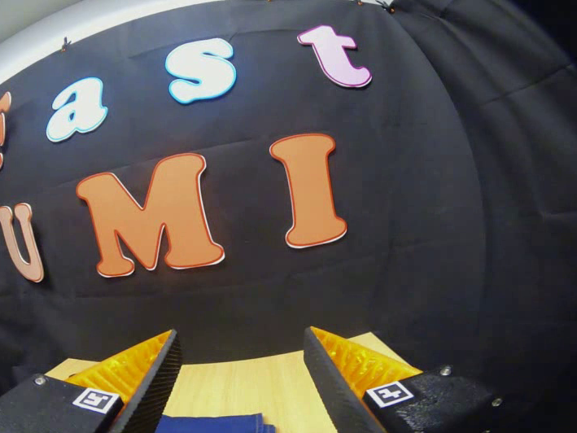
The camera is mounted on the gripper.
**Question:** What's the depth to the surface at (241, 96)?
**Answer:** 43.1 cm

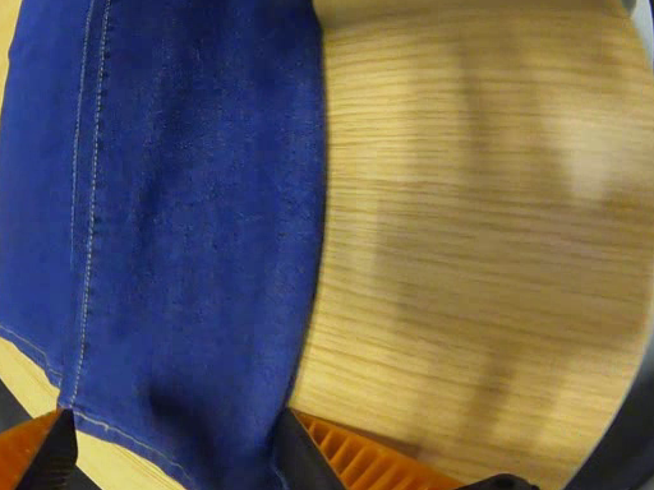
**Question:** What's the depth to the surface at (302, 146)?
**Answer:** 14.1 cm

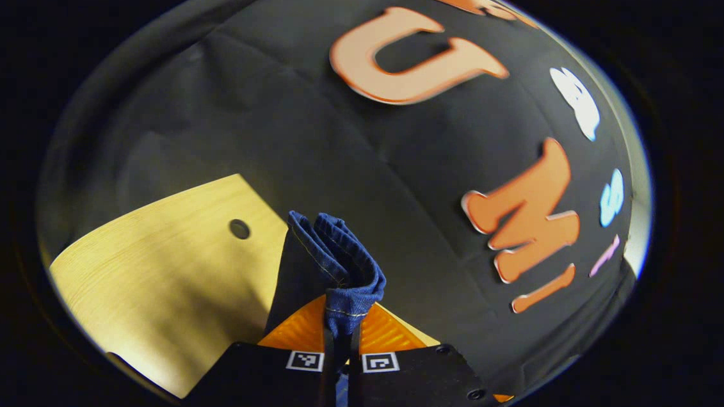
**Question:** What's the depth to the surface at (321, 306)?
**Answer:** 10.9 cm

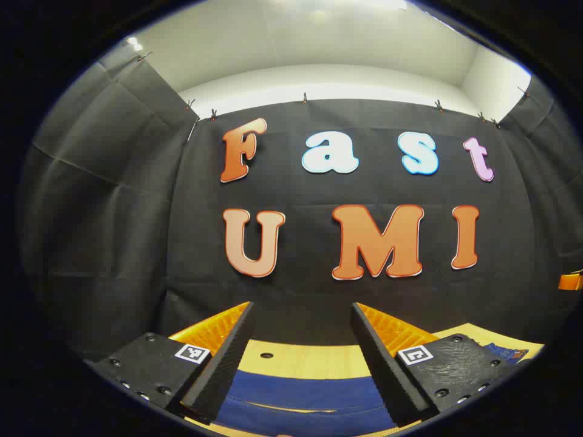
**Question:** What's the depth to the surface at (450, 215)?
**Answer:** 54.8 cm

